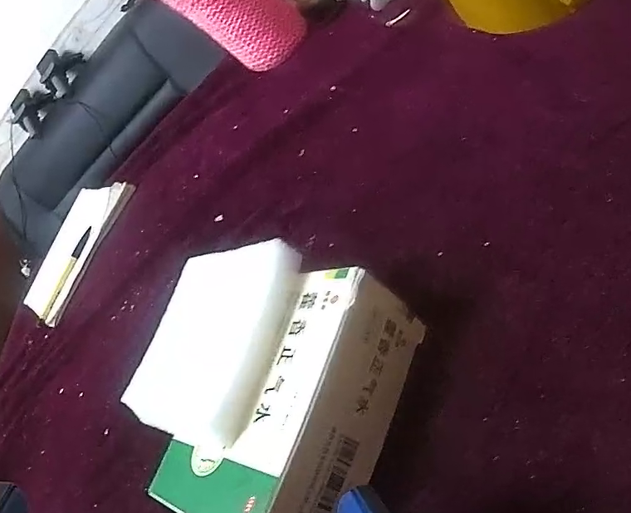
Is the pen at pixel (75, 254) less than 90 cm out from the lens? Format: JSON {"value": true}
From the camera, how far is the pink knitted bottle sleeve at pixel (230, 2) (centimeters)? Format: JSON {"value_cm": 42.4}
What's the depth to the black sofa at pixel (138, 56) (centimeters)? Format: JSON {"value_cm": 133.5}
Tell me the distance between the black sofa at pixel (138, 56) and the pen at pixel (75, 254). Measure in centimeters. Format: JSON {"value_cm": 97.8}
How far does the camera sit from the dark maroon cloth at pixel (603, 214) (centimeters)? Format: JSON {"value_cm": 17.5}
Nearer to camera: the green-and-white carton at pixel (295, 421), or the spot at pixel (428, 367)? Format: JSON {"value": "green-and-white carton at pixel (295, 421)"}
